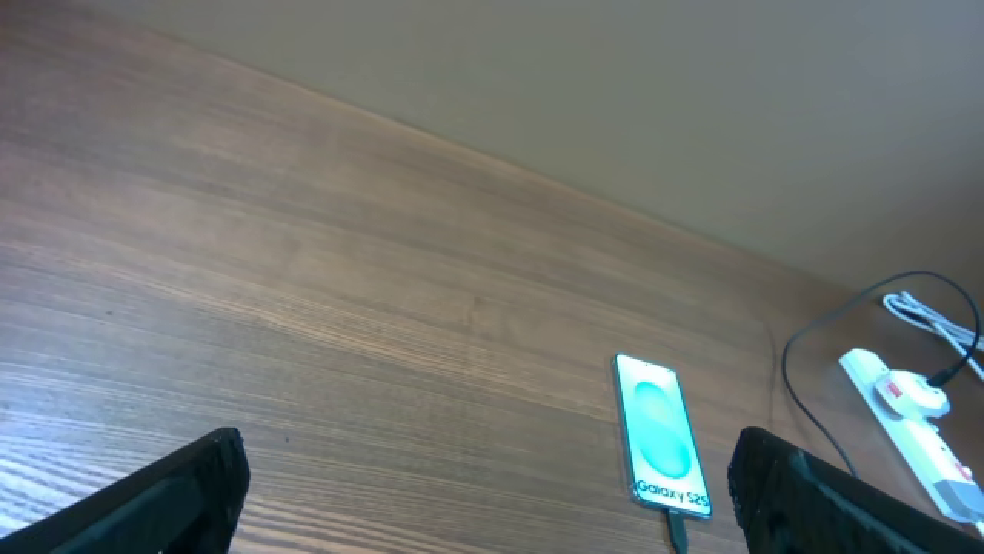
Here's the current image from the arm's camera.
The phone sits 41.8 centimeters from the camera.
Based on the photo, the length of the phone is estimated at 13.9 centimeters.
